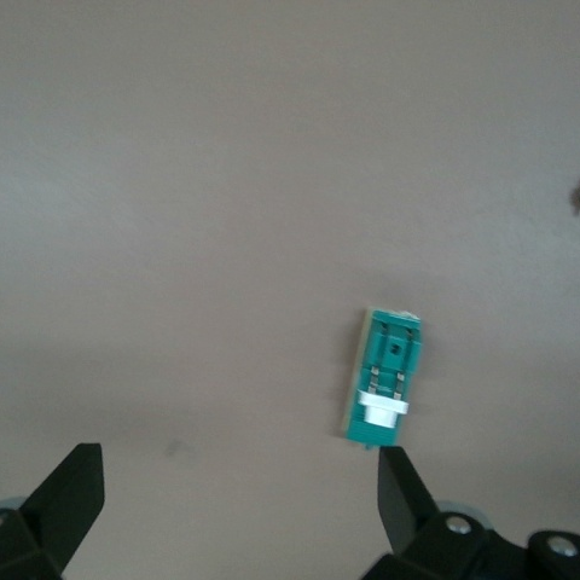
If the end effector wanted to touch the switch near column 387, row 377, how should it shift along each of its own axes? right by 0.111 metres; down by 0.030 metres; forward by 0.238 metres
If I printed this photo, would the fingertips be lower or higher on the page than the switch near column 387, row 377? lower
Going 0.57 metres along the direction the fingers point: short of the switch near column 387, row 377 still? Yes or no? no
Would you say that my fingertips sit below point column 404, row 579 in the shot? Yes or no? no
